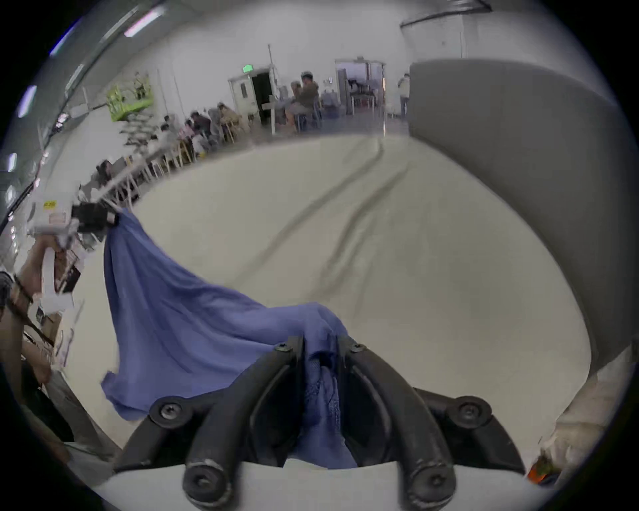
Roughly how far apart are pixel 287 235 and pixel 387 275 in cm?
22.0

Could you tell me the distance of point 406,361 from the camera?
0.210m

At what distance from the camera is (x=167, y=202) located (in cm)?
68.5

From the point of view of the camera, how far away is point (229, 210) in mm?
510

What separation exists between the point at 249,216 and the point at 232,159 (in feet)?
2.404

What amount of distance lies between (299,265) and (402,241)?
207 millimetres

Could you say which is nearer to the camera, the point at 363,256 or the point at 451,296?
the point at 451,296

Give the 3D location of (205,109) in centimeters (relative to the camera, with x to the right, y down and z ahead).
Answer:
(-390.4, -498.3, 438.7)

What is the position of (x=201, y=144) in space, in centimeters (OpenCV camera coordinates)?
(-277.9, -260.7, 337.7)

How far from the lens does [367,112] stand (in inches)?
203.65

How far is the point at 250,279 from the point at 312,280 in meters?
0.116

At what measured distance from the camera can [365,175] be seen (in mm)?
557

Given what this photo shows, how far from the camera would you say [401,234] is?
0.366m

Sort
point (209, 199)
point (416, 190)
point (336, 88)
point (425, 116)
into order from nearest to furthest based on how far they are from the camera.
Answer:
point (416, 190), point (209, 199), point (425, 116), point (336, 88)

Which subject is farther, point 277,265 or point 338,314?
point 277,265

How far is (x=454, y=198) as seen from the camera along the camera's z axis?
443mm

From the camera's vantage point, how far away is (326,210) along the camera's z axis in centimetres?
44.5

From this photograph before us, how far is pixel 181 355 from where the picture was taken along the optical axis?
0.144 m

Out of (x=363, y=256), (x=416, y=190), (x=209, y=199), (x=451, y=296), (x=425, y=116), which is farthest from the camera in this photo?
(x=425, y=116)

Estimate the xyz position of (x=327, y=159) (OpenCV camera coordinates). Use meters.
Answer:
(0.031, -0.382, 0.691)

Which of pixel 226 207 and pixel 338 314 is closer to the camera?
pixel 338 314

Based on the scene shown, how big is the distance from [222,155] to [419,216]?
162.84 inches

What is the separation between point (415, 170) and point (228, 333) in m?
0.708
